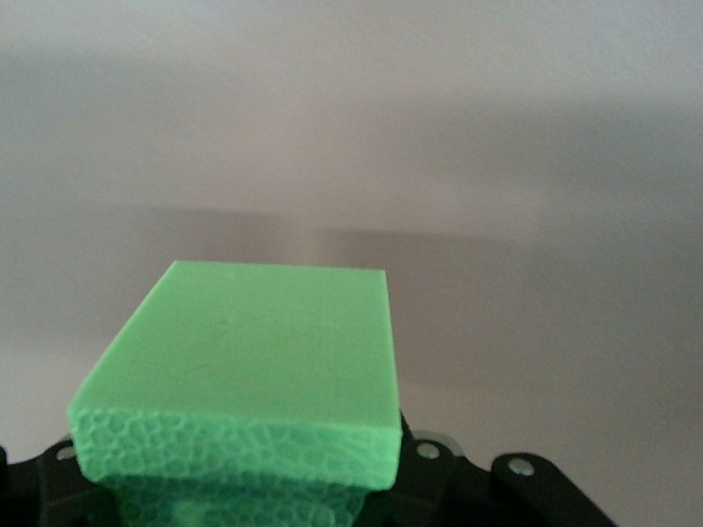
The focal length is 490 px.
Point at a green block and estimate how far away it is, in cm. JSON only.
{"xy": [248, 375], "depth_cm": 9.4}
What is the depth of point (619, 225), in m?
0.197
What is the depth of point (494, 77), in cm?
18.4
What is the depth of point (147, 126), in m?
0.208
